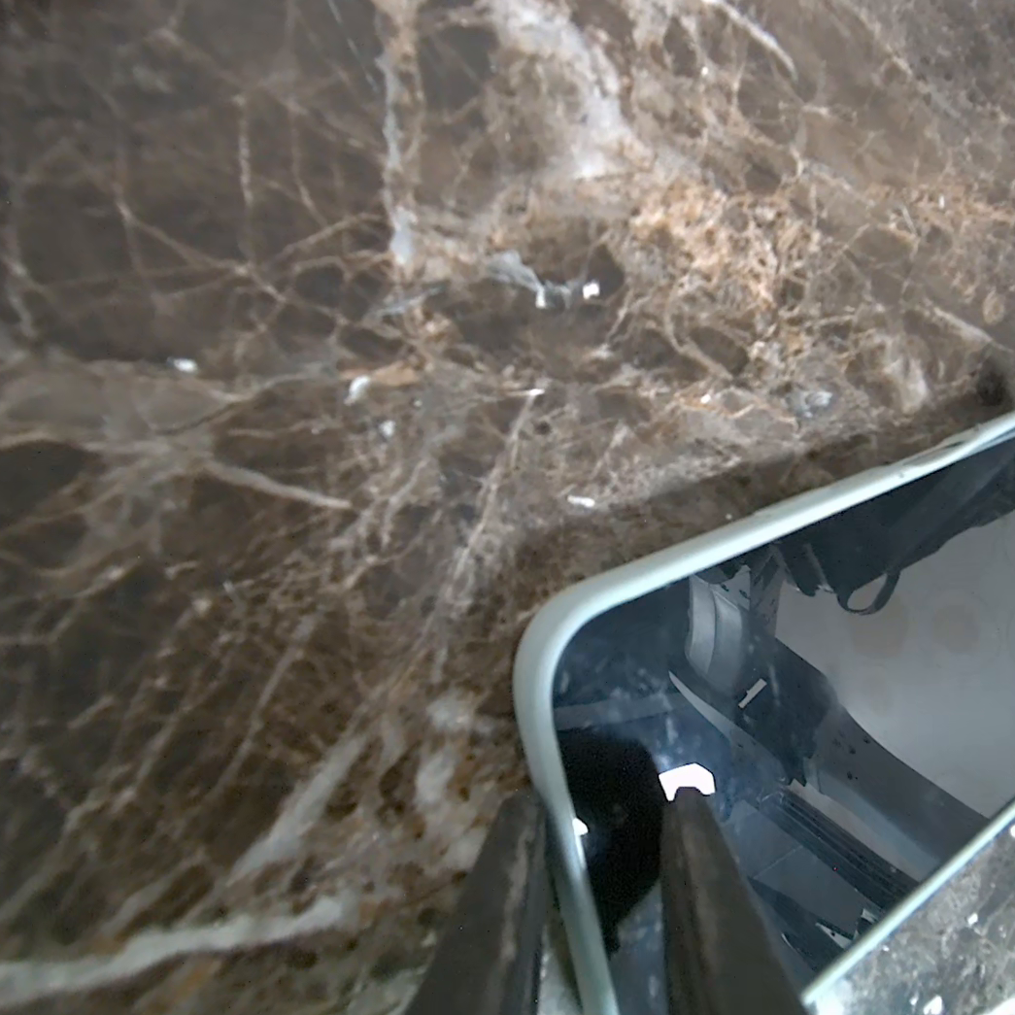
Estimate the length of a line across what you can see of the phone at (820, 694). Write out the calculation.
Physical size ≈ 7.8 cm
Edge pixels: (751, 515), (906, 917)
Apparent size = √((906 − 751)² + (917 − 515)²) = 431 px
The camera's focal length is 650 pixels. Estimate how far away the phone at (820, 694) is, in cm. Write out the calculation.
Depth = focal length × physical size ÷ apparent size = 650 × 7.8 ÷ 431 = 11.8 cm
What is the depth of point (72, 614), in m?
0.07
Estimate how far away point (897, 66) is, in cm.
14.6
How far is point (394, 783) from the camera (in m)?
0.09
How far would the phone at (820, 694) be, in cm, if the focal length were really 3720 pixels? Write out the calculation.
Depth = focal length × physical size ÷ apparent size = 3720 × 7.8 ÷ 431 = 67.3 cm
